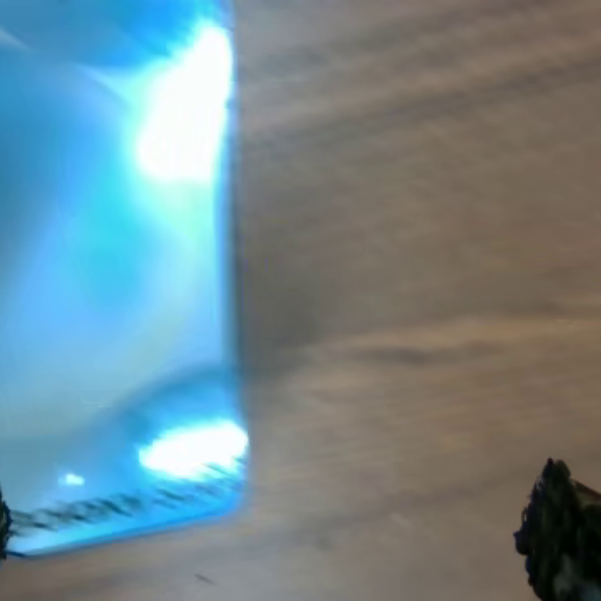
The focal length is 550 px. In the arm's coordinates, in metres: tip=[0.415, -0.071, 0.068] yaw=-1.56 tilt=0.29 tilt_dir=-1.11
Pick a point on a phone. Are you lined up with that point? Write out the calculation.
Phone: at (55, 102)
Going straight down, the gripper lands at: (214, 353)
Error right in the image ≈ -0.034 m
Error up in the image ≈ 0.065 m
Image right, in the arm's axes = (cos(yaw), sin(yaw)) = (cos(-1.56), sin(-1.56)) = (0.011, -1.000)
Image up, in the arm's axes = (-sin(yaw), cos(yaw)) = (1.000, 0.011)
Move = error right · image right + error up · image up = -0.034 · (0.011, -1.000) + 0.065 · (1.000, 0.011) = (0.065, 0.035) m
Target = tip + move = (0.415, -0.071) + (0.065, 0.035) = (0.480, -0.036) m
Distance to move = √(0.065² + 0.035²) = 0.074 m
Lined up (within 0.02 m)? 0.074 ≥ 0.02, so no
